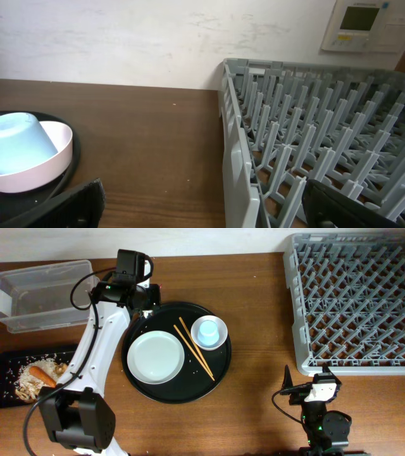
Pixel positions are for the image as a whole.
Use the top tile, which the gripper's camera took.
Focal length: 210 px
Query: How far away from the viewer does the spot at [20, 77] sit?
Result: ~0.615 metres.
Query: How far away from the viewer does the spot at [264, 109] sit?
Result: ~0.342 metres.
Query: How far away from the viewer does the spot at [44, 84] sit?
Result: ~0.596 metres.
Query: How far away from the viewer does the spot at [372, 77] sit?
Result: ~0.501 metres.
